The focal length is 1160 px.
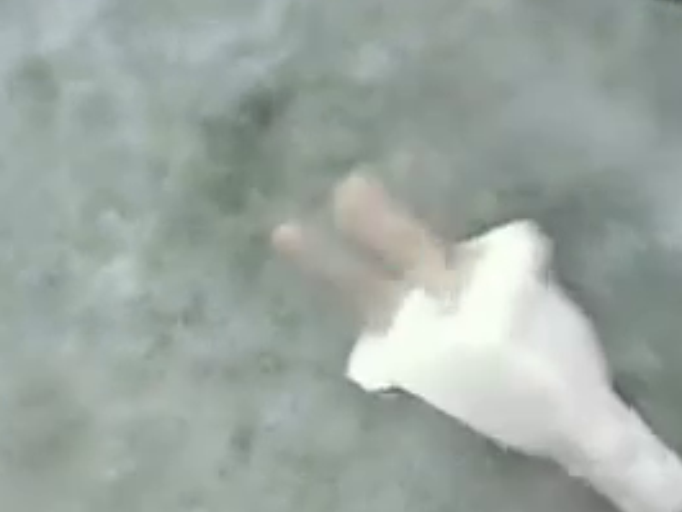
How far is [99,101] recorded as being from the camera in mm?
126

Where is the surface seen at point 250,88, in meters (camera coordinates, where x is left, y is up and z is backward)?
(0.009, 0.017, -0.124)

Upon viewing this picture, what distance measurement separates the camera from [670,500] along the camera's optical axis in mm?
129

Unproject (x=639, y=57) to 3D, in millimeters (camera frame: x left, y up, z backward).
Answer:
(-30, 20, -119)

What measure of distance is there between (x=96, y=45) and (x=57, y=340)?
0.110ft

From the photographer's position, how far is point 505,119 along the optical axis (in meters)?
0.12

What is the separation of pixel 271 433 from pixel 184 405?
0.035 feet

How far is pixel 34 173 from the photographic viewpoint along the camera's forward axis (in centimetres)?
12.9

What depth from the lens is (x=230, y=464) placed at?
0.14 m

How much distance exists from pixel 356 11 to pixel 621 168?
0.03 metres

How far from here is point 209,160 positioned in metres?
0.13

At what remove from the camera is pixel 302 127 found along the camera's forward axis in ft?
0.41

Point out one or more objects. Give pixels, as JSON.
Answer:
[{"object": "white two-prong plug", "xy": [505, 366]}]

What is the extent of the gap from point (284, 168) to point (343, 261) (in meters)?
0.01

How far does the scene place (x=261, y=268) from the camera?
0.427 feet
